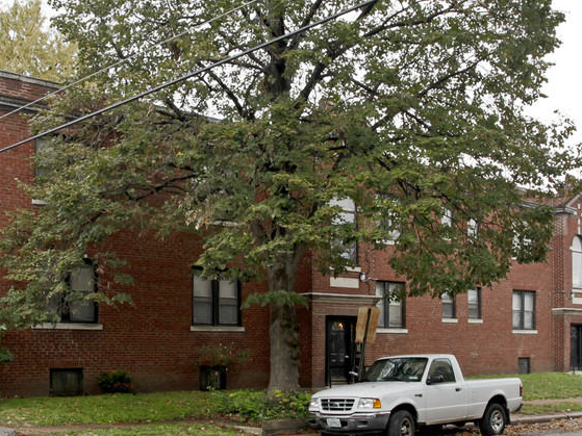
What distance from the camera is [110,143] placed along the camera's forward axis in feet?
68.5

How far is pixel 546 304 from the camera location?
37.1 m

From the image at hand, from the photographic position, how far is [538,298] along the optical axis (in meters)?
36.8

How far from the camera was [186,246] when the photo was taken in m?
23.6

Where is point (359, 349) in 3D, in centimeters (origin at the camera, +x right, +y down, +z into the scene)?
(233, 449, 2871)

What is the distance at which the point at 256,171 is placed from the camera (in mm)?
16123

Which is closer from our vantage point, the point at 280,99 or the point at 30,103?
the point at 280,99

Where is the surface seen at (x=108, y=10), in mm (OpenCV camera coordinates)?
(-3924, -4460, 17761)

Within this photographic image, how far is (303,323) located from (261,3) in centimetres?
1337

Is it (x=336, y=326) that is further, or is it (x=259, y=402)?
(x=336, y=326)

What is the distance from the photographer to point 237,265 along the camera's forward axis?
61.7ft

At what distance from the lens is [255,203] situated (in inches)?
623

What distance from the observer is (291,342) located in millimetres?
18366

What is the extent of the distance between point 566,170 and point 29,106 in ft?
38.6

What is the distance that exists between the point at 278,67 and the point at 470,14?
4.07 m

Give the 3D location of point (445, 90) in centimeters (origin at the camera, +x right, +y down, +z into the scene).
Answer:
(321, -268, 1773)

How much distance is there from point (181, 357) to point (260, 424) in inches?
275

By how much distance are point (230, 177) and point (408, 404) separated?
5.46 m

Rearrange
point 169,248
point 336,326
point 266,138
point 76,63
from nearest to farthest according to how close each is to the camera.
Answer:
point 266,138
point 76,63
point 169,248
point 336,326

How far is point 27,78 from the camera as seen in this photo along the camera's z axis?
66.9 ft

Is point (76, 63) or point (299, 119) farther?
point (76, 63)

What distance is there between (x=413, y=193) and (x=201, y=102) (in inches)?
195

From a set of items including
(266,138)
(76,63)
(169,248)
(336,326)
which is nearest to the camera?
(266,138)
